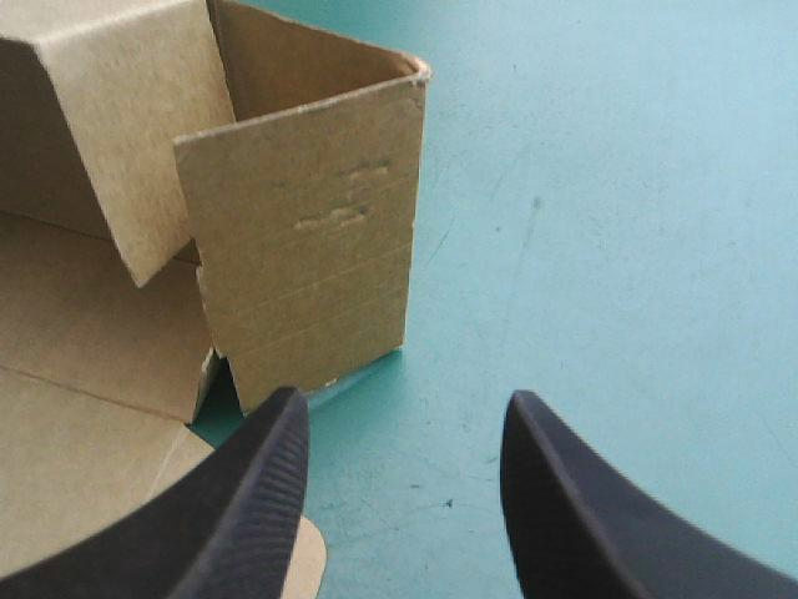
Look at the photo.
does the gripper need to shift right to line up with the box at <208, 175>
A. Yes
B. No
B
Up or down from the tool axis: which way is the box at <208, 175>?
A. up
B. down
A
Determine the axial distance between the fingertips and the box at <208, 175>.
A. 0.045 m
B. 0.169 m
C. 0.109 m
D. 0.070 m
C
